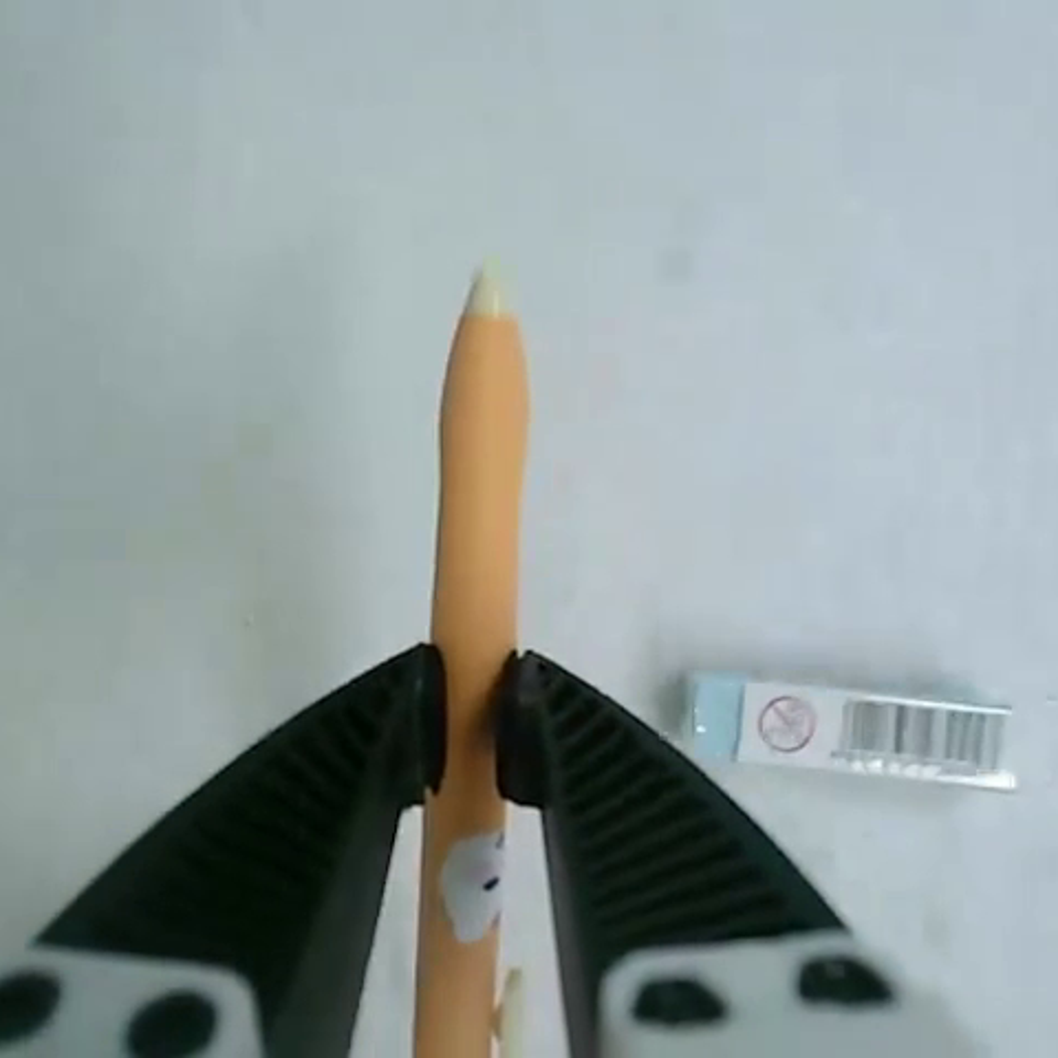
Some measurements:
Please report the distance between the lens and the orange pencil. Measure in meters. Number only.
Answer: 0.134
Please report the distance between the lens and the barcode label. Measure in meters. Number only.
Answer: 0.177
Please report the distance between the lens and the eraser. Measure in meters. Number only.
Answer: 0.178
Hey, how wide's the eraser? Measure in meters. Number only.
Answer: 0.014
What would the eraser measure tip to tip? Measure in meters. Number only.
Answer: 0.056
